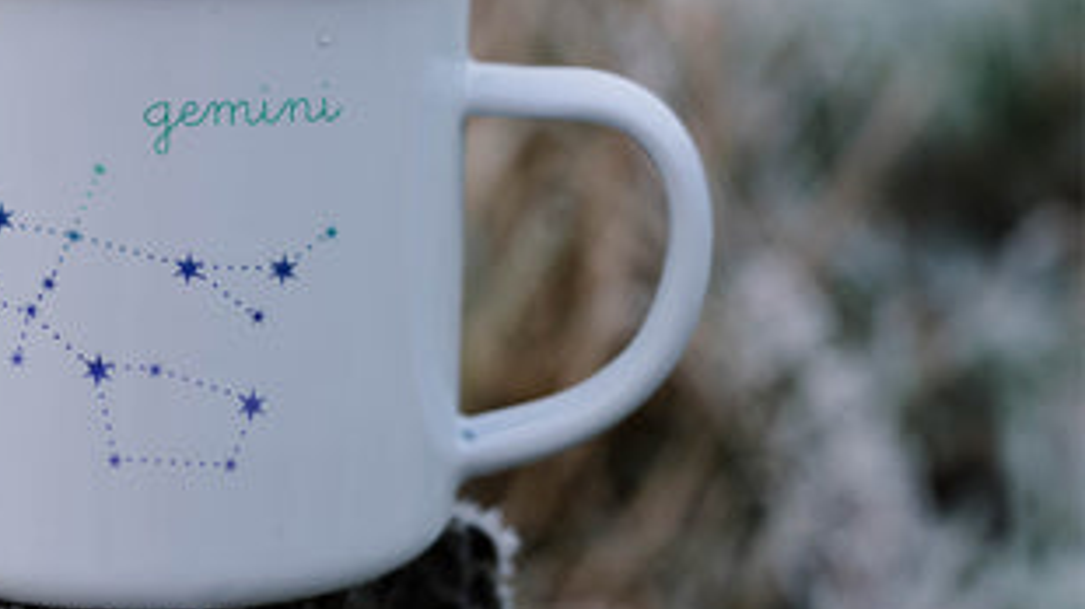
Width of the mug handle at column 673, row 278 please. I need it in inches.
1.4 in or so.

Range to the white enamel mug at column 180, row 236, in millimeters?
I'd say 373 mm.

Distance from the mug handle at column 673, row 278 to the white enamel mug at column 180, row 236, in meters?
My estimate is 0.070 m.

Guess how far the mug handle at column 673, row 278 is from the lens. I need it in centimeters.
Around 40.1 cm.

